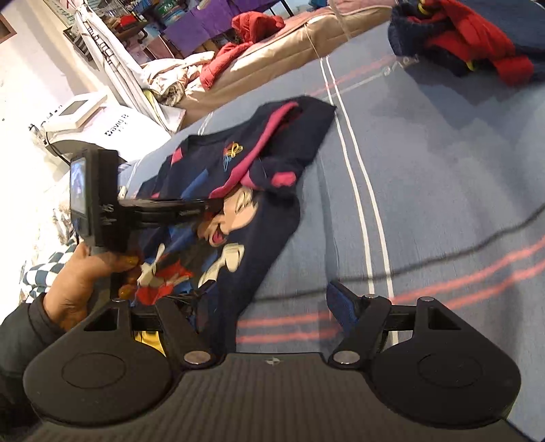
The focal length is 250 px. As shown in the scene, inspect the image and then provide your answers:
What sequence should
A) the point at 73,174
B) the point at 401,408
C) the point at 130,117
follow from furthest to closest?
1. the point at 130,117
2. the point at 73,174
3. the point at 401,408

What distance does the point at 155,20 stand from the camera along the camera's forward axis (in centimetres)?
180.9

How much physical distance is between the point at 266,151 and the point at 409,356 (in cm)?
28.3

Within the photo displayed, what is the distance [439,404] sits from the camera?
33 millimetres

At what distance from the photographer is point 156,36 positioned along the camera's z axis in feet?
5.881

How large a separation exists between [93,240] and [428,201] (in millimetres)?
289

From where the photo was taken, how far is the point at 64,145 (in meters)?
0.892

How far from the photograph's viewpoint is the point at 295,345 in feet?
0.552

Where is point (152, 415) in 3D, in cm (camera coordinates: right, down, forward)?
(-2.4, 3.8, 3.4)

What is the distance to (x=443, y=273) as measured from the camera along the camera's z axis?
138 mm

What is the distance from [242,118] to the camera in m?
0.455

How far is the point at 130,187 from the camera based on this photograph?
0.633 meters

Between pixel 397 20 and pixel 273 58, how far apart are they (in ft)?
3.230

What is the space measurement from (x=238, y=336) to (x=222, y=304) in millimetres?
33

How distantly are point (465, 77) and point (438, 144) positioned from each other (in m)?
0.110

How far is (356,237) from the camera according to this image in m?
0.192

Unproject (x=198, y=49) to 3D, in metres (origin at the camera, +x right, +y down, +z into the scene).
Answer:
(-0.669, -1.530, 1.810)

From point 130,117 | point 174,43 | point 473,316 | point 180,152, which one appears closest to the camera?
point 473,316

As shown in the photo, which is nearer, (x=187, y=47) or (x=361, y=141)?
(x=361, y=141)

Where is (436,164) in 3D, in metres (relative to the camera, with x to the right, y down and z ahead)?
(0.140, -0.049, 0.182)

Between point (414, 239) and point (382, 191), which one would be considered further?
point (382, 191)

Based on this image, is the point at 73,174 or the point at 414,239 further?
the point at 73,174

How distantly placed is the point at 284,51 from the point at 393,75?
885 millimetres
